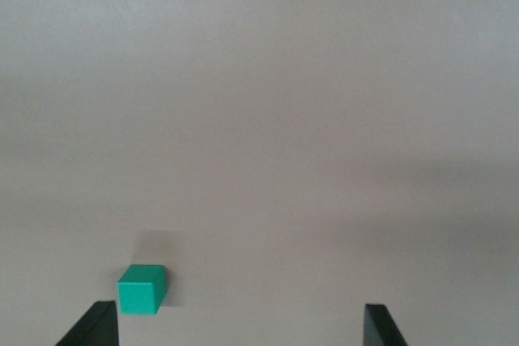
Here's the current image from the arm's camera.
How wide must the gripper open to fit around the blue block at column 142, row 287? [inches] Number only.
2.5
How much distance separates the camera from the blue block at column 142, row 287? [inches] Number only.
21.5
